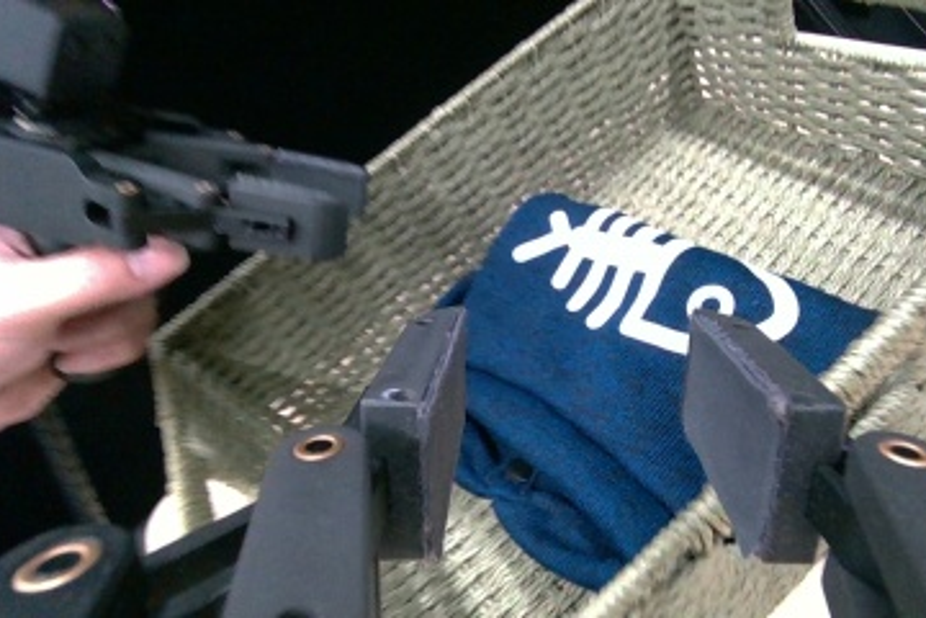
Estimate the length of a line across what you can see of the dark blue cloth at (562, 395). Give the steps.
True size ≈ 15.7 cm
Edges: (468, 488), (709, 252)
Size in the image = √((709 − 468)² + (488 − 252)²) = 337 px
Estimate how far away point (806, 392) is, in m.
0.071
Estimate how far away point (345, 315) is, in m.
0.350
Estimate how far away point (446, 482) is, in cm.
8.3
